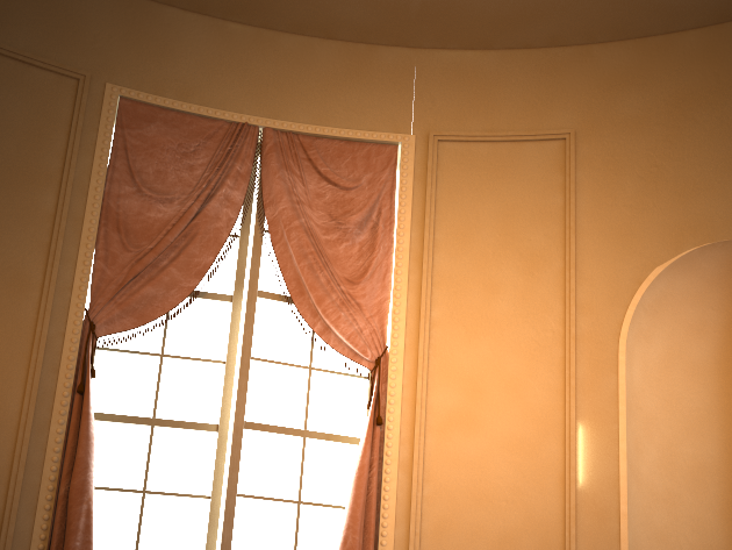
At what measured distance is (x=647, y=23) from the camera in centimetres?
493

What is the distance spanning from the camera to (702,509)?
4406 mm

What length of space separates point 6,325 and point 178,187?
0.98m

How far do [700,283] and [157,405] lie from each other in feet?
8.22

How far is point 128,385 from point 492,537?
1731 millimetres

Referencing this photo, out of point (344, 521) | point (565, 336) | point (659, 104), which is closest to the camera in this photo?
point (344, 521)

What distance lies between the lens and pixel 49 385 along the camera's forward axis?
14.0 ft

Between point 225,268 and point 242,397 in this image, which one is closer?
point 242,397

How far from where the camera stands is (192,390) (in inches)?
183

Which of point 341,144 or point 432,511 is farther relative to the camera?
point 341,144

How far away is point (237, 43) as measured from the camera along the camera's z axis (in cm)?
515

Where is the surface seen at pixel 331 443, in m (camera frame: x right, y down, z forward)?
(-0.16, 0.76, 4.63)

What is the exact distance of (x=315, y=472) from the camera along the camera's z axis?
4559 millimetres

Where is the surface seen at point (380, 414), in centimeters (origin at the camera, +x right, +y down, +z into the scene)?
(6, 61, 449)

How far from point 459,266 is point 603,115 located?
1.02 metres

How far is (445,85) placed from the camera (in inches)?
203

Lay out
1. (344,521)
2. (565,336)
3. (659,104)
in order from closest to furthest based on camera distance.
(344,521) < (565,336) < (659,104)

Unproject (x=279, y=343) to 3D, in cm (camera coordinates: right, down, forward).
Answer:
(-39, 31, 473)

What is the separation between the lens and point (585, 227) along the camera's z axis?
186 inches

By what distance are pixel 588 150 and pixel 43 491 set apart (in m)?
2.83

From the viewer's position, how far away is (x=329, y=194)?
4921 millimetres

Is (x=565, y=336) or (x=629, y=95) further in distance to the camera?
(x=629, y=95)

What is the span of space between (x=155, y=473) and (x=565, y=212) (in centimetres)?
218
